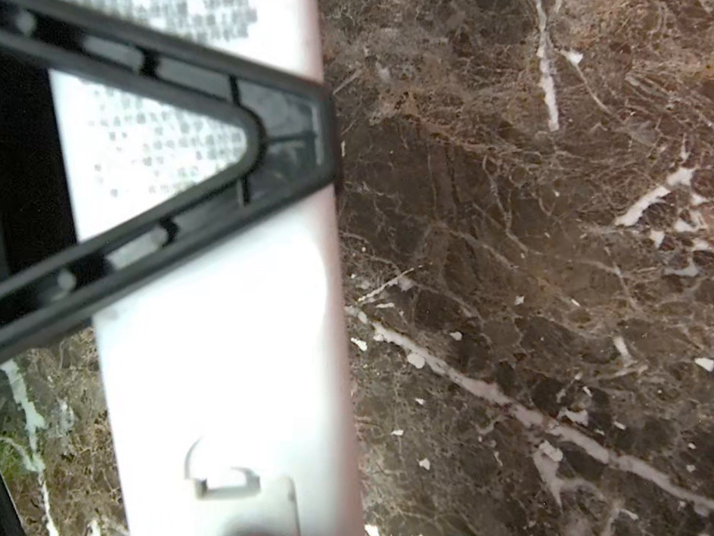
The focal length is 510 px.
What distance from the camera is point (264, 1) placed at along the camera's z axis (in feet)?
0.278

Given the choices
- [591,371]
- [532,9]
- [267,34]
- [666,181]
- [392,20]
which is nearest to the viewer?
[267,34]

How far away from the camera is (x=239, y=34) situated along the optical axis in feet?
0.280

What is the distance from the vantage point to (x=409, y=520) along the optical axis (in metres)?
0.208

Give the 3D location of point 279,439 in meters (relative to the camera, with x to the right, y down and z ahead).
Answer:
(-0.014, 0.029, 0.092)

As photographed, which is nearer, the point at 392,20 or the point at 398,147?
the point at 398,147

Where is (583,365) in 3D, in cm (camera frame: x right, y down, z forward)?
(9.3, 3.8, 21.4)

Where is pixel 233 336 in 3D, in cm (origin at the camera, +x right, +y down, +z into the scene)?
(-2.2, 1.2, 9.1)

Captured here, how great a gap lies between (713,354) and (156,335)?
20.9cm

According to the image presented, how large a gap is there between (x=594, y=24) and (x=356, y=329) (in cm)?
19.3

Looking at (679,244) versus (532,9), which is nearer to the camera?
(679,244)

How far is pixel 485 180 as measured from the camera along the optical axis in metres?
0.256

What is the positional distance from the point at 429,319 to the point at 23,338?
0.182 meters

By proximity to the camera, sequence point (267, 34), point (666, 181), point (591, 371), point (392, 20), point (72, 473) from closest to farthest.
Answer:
point (267, 34) < point (591, 371) < point (666, 181) < point (72, 473) < point (392, 20)

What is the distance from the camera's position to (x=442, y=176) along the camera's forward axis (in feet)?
0.863

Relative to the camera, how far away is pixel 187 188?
0.081m

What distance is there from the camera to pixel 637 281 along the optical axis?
221mm

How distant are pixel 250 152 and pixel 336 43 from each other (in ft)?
0.847

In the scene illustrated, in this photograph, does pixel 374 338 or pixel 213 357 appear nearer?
pixel 213 357

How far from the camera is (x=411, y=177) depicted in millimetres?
267

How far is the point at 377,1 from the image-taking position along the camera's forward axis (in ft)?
1.045

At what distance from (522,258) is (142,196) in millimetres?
187

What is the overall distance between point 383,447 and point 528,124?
0.164 metres
